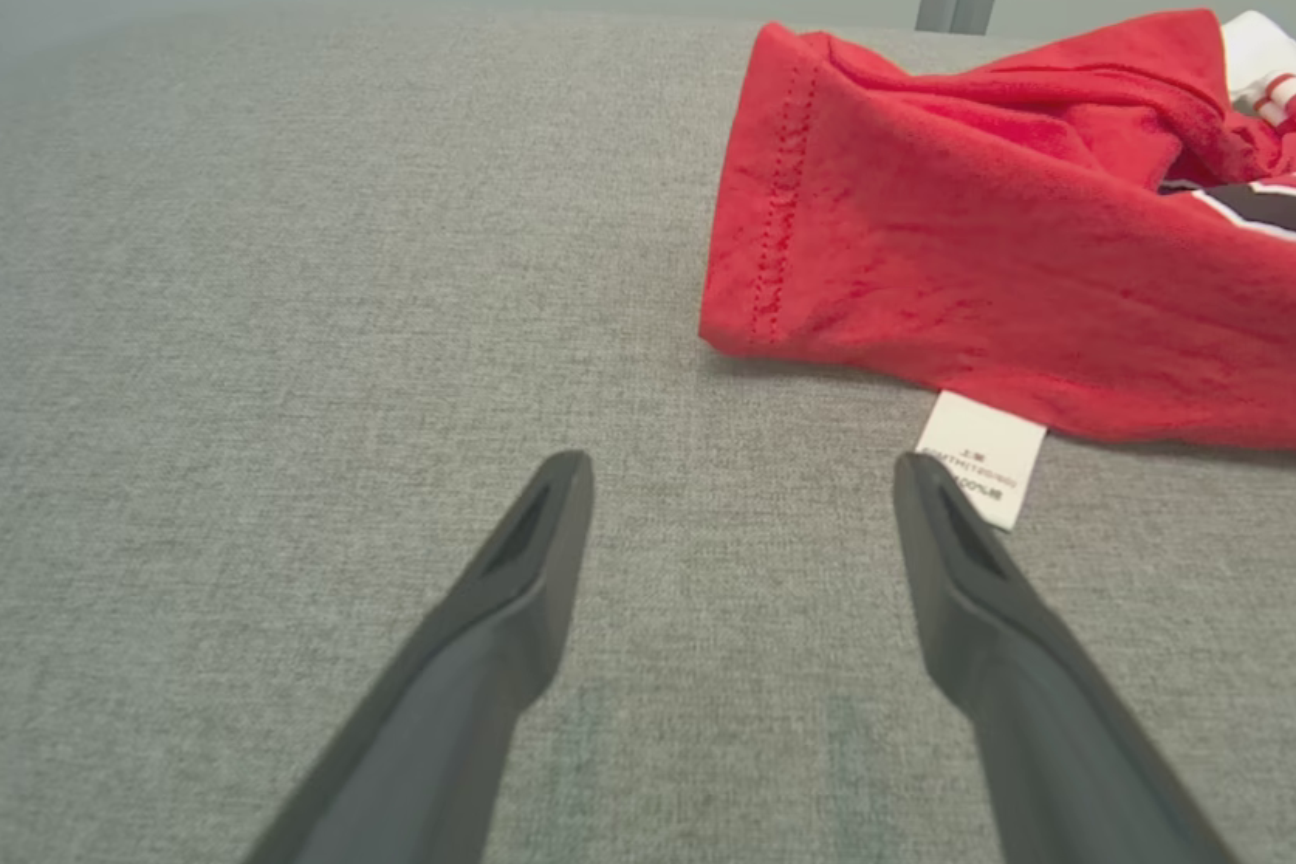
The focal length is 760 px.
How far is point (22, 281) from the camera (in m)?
0.205
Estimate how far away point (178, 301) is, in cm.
19.9
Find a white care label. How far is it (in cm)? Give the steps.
Position in the image: (977, 438)
Endpoints: (919, 439), (1028, 479)
Apparent size = √((1028 - 919)² + (479 - 439)²) = 116 px
Actual size ≈ 2.6 cm
Distance from the camera = focal length · actual size / apparent size = 760 · 2.6 / 116 = 17.0 cm
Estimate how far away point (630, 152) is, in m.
0.258
